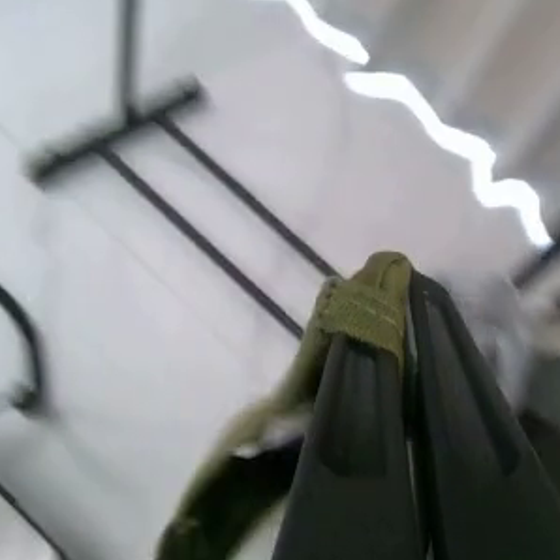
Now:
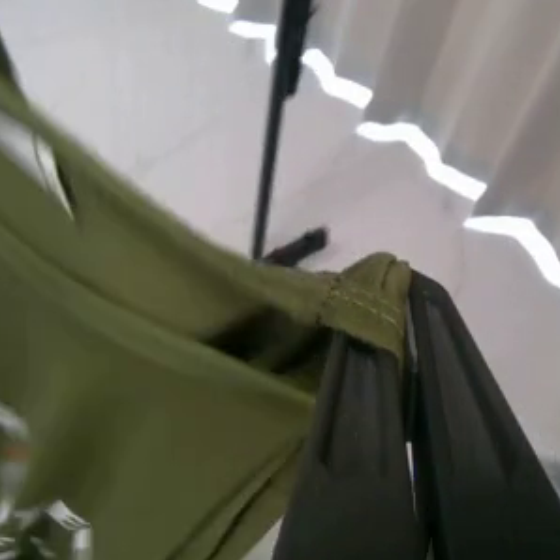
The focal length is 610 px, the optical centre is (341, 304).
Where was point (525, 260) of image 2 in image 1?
[410, 121]
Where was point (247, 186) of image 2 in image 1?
[108, 39]
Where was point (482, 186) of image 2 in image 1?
[360, 45]
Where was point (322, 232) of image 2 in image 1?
[199, 90]
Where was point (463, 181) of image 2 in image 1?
[341, 39]
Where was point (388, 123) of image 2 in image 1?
out of view
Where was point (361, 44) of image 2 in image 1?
out of view
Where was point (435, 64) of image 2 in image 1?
out of view
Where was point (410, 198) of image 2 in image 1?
[289, 56]
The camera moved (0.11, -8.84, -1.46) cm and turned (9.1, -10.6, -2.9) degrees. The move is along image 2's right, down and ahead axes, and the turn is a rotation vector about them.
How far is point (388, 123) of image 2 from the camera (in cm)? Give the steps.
In image 1: out of view, so can't triangulate
Depth by eye ≈ 163.0 cm
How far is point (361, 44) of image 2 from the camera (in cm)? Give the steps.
In image 1: out of view, so can't triangulate
Depth by eye ≈ 160.5 cm
